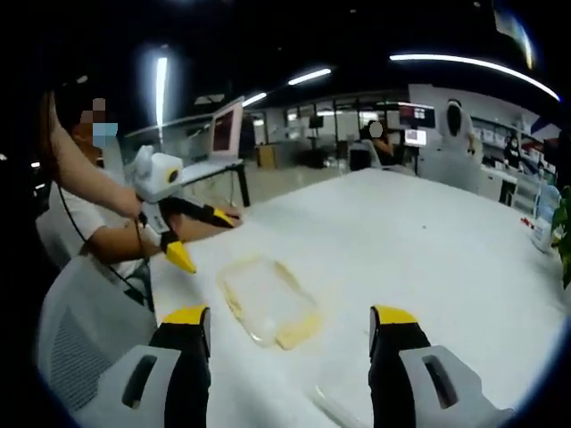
The spot at 323,274 from the spot at 418,88, distance in m? A rough figure will do. Digits only.
Answer:
5.7
Can you tell how far the spot at 323,274 is from the camera in m? A rough figure will do. Digits only.
Answer:
0.3
What distance separates the spot at 309,176 from the camera in m? A rough figure will do. Digits only.
Answer:
4.0
distance camera the spot at 418,88
Answer in m. A rough figure will do. Digits only.
Answer:
3.2
